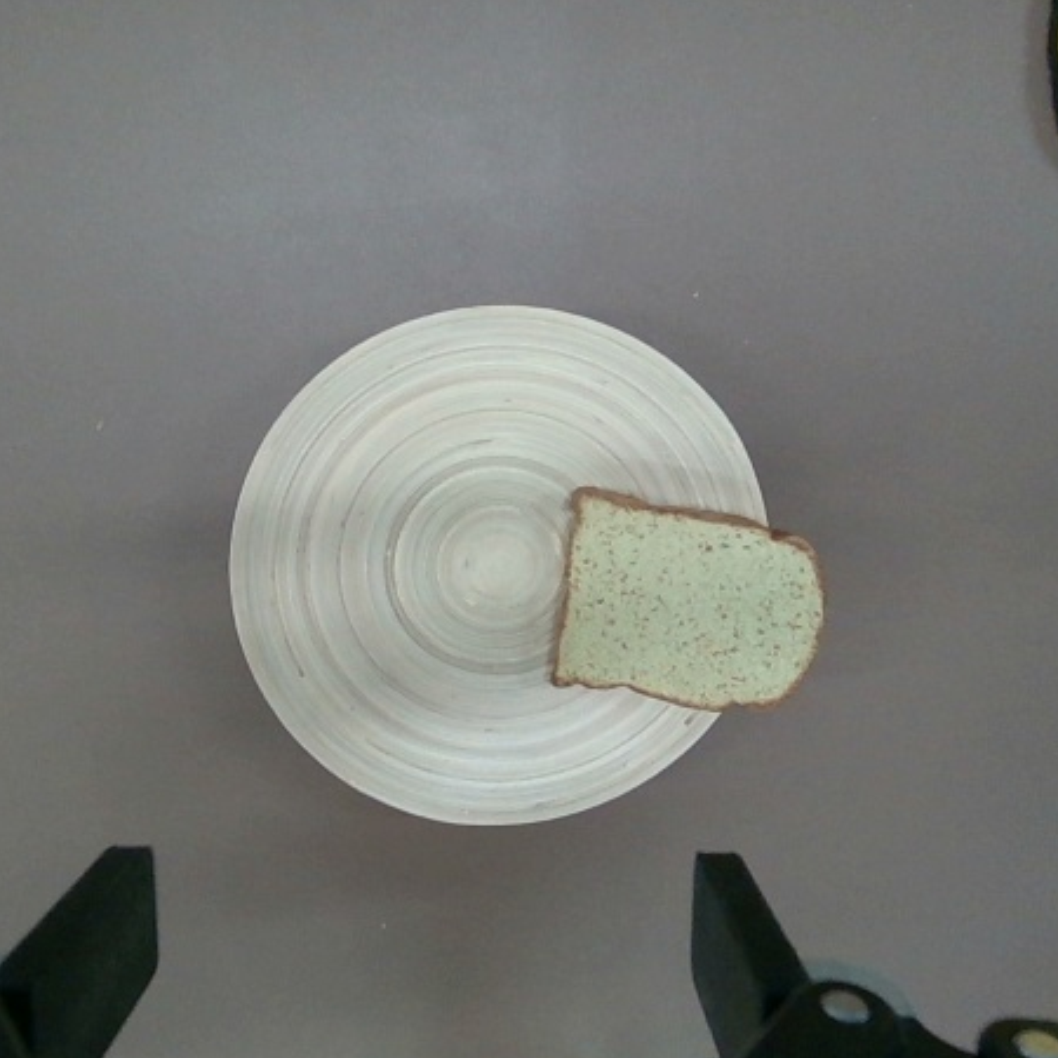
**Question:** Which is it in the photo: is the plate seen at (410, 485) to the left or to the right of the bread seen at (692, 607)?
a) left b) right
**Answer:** a

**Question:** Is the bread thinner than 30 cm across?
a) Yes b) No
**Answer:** a

